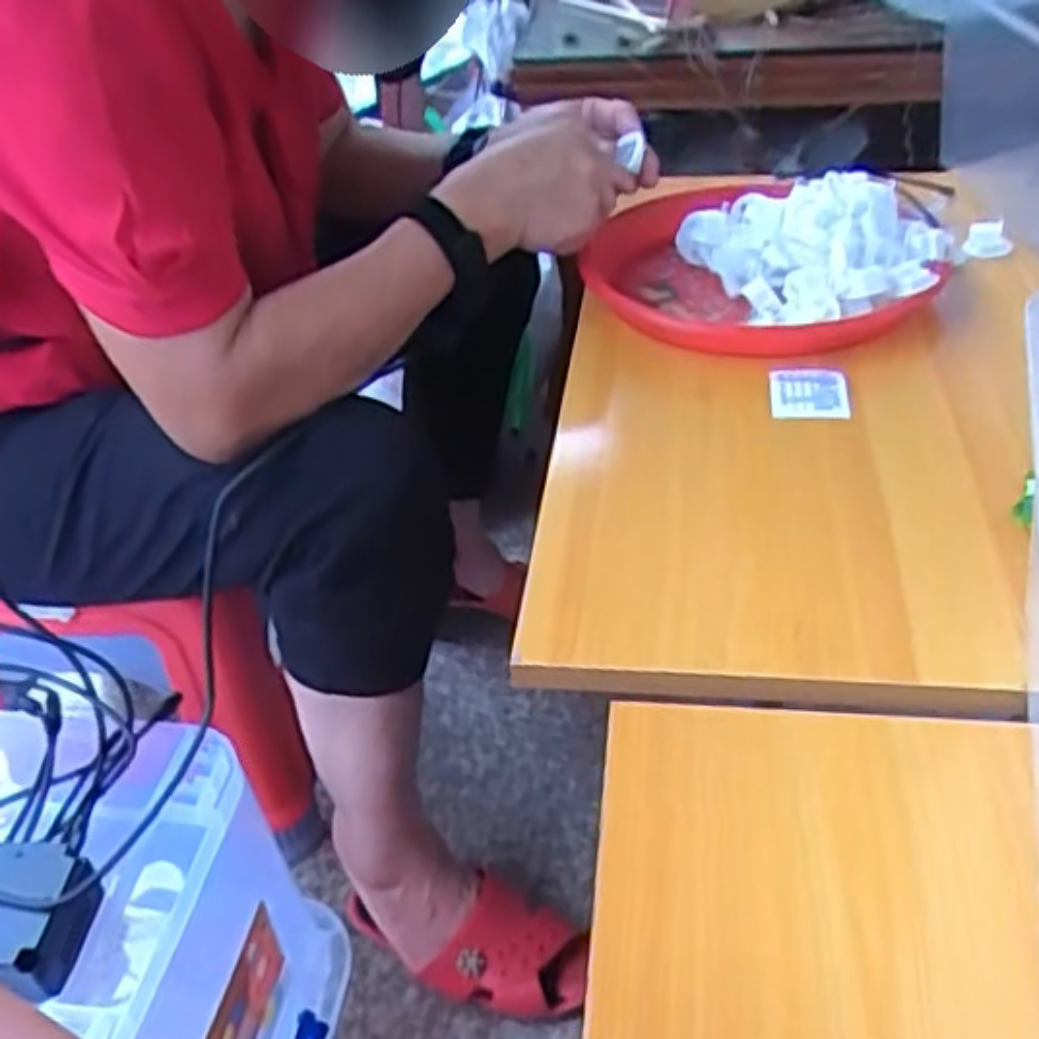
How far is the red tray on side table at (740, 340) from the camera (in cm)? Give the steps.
Edge pixels: (579, 252), (948, 279)
Real size ≈ 24.3 cm
Apparent size = √((948 - 579)² + (279 - 252)²) = 370 px
Focal length ≈ 1100 px
Distance = focal length × real size / apparent size = 1100 × 24.3 / 370 = 72.2 cm
